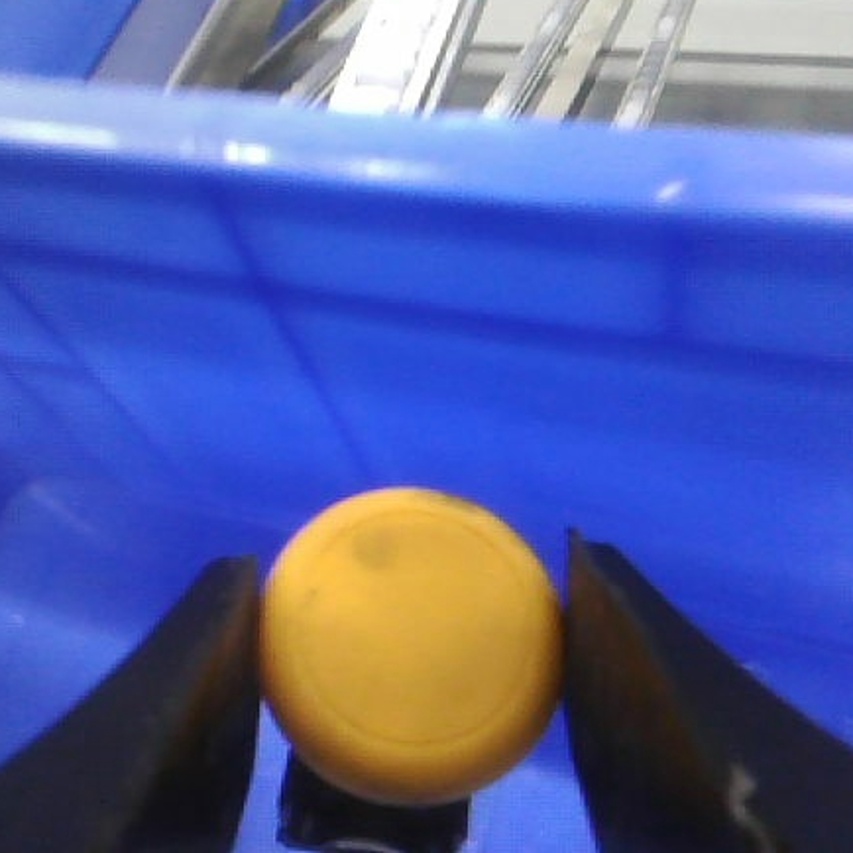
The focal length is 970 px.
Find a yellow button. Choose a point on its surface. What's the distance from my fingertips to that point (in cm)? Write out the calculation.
Where the fingertips would meet: at (418, 624), depth ~ 11.7 cm
Yellow button: at (409, 627), depth ~ 11.2 cm
Forward = object depth - fingertip depth = 11.2 - 11.7 = -0.5 cm
Right of the fingertips ~ -0.1 cm
Down from the fingertips ~ -0.1 cm
Distance = sqrt(forward**2 + right**2 + down**2) = sqrt((-0.5)**2 + (-0.1)**2 + (-0.1)**2) = 0.5 cm
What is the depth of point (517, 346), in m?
0.161
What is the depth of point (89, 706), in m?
0.082
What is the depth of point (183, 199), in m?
0.154
